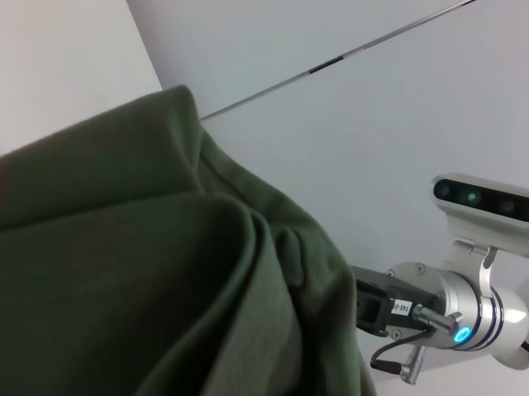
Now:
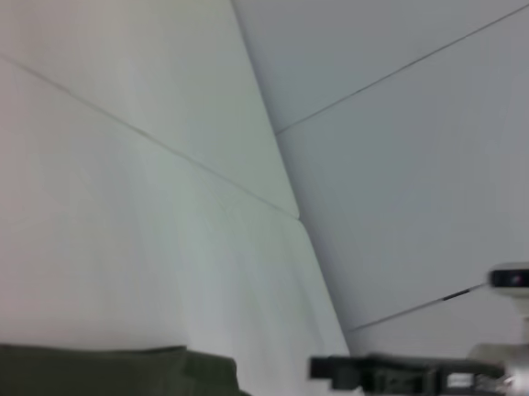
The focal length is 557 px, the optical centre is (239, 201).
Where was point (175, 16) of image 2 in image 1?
out of view
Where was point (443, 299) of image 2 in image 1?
[309, 72]
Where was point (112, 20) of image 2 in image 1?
out of view
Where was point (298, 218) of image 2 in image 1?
out of view
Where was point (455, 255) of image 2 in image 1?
[326, 6]
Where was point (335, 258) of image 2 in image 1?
[163, 23]
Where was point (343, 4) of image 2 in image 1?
out of view
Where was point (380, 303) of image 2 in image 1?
[228, 84]
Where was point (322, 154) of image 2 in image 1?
out of view
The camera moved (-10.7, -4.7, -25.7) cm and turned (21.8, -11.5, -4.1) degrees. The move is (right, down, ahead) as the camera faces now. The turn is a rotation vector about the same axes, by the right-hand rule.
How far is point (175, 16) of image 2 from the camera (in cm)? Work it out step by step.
Same point in image 1: out of view, so can't triangulate
Estimated depth ≈ 80.4 cm
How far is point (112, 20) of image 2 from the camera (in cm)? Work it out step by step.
Same point in image 1: out of view, so can't triangulate
Estimated depth ≈ 61.1 cm
